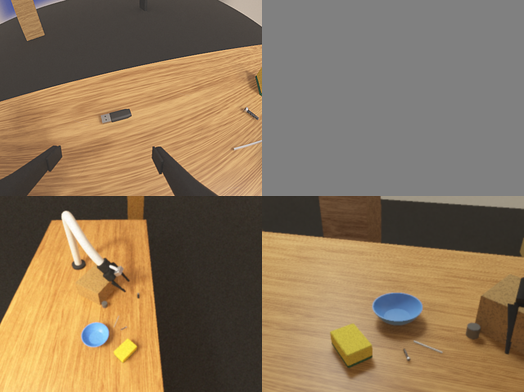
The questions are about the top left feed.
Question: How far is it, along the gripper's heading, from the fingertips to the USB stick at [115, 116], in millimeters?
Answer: 80 mm

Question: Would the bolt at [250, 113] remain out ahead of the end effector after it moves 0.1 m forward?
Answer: No

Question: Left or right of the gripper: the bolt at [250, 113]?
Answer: Right

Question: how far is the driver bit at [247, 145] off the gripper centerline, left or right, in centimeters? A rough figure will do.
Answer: Right 20 cm

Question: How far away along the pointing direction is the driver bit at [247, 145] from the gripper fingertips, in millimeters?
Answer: 32 mm

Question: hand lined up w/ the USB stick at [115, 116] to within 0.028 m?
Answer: Yes

